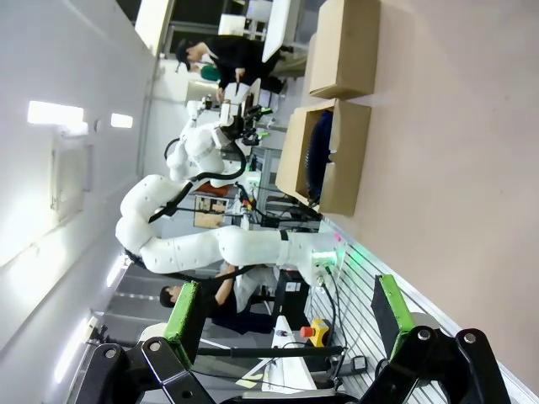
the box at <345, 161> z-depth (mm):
626
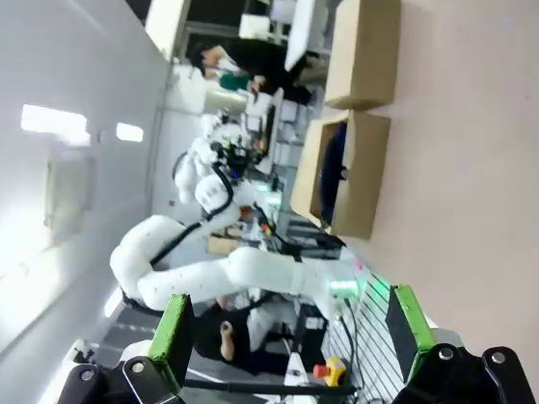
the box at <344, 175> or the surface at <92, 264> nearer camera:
box at <344, 175>
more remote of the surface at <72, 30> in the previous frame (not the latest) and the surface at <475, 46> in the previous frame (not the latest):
surface at <72, 30> in the previous frame (not the latest)
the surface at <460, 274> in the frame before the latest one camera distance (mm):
343
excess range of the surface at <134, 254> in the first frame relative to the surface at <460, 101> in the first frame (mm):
565
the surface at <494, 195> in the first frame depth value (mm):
301
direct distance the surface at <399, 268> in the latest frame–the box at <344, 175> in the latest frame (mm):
203
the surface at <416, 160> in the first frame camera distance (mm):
460
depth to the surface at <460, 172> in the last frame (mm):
410
